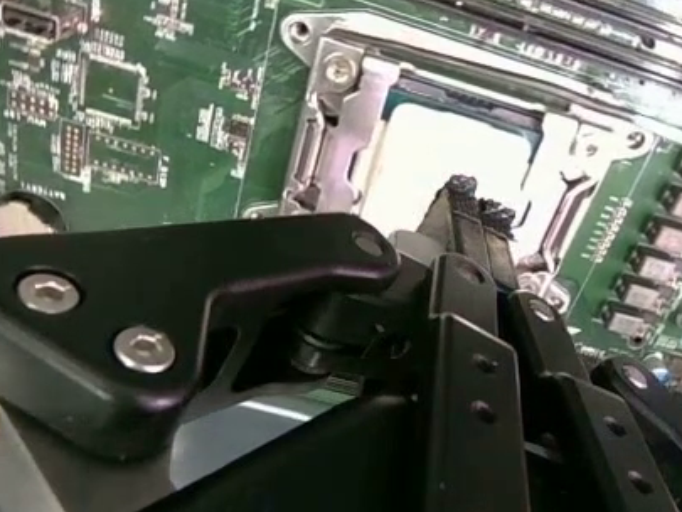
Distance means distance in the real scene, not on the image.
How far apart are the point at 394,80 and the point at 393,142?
16 millimetres

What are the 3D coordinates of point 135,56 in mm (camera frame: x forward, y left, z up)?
(182, 53, 52)

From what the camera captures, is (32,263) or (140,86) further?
(140,86)

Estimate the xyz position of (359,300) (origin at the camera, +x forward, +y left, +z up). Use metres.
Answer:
(0.106, -0.003, -0.007)

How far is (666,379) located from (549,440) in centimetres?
14.0

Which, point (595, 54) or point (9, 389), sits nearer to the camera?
point (9, 389)

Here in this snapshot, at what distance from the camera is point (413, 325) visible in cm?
10.7

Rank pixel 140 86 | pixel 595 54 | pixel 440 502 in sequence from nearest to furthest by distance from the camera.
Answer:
1. pixel 440 502
2. pixel 595 54
3. pixel 140 86

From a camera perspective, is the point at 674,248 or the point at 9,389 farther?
the point at 674,248

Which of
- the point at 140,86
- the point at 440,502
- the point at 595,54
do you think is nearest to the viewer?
the point at 440,502

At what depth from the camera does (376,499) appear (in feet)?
0.236

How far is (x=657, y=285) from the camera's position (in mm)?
194

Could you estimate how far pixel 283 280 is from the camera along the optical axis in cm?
9.6

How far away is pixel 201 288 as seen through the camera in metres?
0.086

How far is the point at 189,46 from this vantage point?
0.179 meters

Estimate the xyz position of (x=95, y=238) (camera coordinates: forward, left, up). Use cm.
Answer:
(8.7, 3.0, 0.2)

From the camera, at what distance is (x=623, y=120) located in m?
0.173

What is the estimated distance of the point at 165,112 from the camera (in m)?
0.188

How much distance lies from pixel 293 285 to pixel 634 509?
0.053 metres

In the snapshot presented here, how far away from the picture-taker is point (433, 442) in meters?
0.072

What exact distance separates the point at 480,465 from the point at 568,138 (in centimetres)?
12.4

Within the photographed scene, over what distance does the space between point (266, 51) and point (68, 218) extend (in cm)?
8.1
